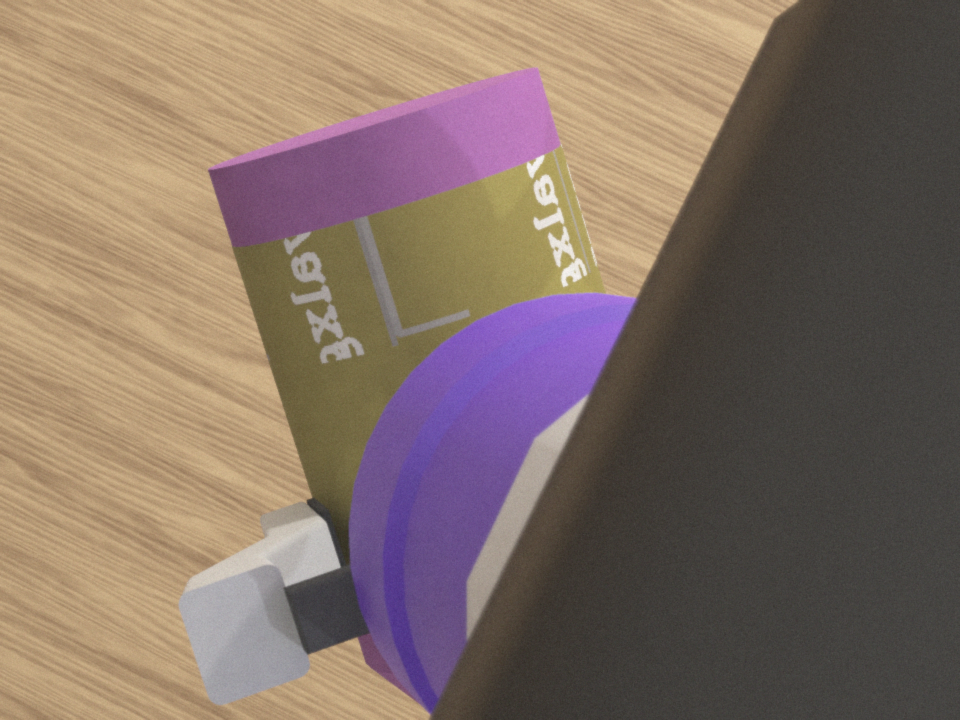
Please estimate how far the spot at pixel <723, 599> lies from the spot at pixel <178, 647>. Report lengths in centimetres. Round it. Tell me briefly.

Roughly 111 cm.

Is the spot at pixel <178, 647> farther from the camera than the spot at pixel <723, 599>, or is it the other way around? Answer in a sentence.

My answer is the spot at pixel <178, 647>.

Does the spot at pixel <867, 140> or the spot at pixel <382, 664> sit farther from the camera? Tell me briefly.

The spot at pixel <382, 664>.

